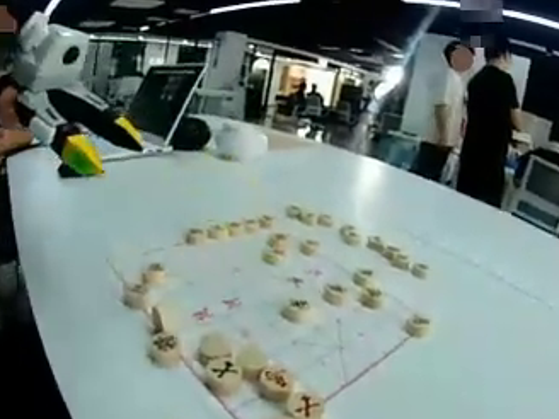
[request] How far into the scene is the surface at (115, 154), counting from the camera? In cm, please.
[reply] 81.1 cm.
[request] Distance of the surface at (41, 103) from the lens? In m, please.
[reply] 0.303 m.
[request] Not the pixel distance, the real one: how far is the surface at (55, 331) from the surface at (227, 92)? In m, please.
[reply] 5.613 m.
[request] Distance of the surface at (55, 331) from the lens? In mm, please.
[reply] 256 mm.
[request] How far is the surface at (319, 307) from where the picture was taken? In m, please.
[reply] 0.354 m.
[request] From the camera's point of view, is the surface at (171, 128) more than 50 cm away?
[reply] Yes.
